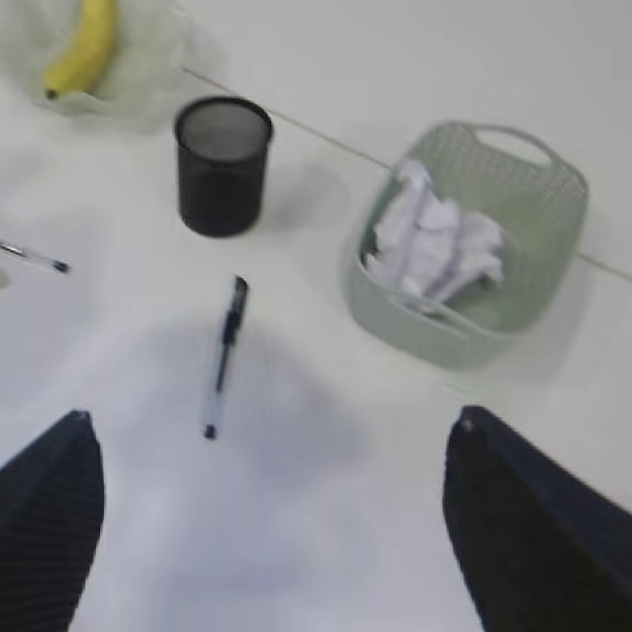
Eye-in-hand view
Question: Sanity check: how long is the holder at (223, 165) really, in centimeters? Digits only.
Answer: 12.3

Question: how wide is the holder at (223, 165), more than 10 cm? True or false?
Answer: false

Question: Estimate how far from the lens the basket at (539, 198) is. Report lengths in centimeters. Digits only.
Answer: 57.8

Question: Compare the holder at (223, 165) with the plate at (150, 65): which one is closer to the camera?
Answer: holder

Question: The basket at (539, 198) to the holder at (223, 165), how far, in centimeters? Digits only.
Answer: 28.4

